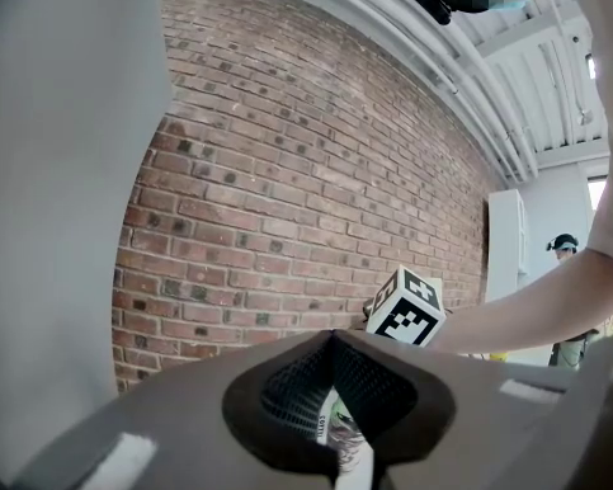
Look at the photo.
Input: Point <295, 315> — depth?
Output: 63.4 centimeters
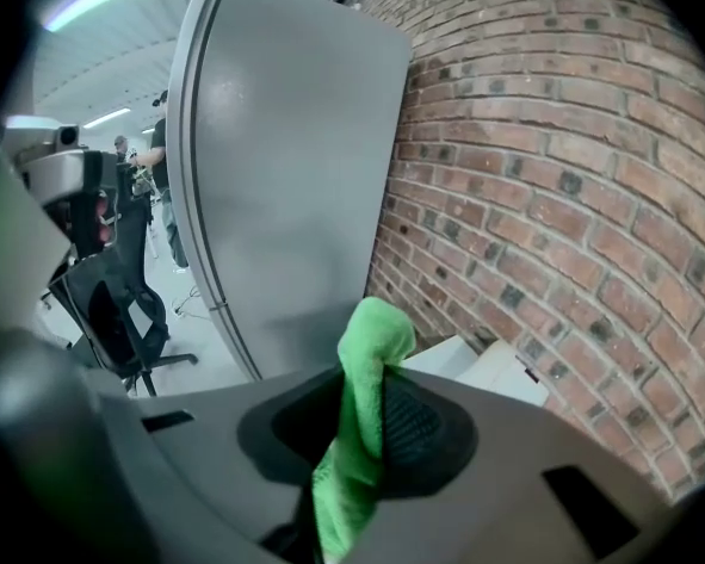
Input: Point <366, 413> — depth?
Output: 9.6 centimeters
